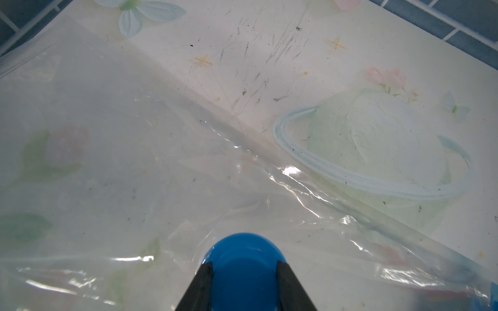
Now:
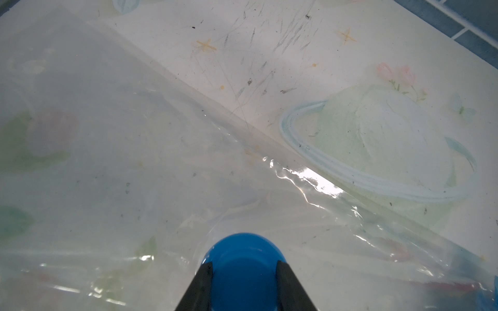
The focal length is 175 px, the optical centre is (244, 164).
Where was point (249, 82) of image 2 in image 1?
[243, 93]
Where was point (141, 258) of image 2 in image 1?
[142, 259]
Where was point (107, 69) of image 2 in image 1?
[115, 88]
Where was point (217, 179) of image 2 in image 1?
[215, 183]
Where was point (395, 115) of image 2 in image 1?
[386, 117]
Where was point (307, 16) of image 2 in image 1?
[298, 28]
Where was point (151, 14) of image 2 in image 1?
[153, 36]
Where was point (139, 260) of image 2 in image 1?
[141, 261]
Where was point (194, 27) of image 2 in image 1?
[192, 45]
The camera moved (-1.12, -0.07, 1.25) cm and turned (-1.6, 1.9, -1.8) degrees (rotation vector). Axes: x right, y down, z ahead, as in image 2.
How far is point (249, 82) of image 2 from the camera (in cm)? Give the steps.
In image 1: (243, 93)
Lens distortion: small, but non-square pixels can throw off triangulation
Depth ≈ 20.5 cm
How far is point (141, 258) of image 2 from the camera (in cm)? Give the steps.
In image 1: (142, 259)
Lens distortion: small, but non-square pixels can throw off triangulation
Depth ≈ 15.1 cm
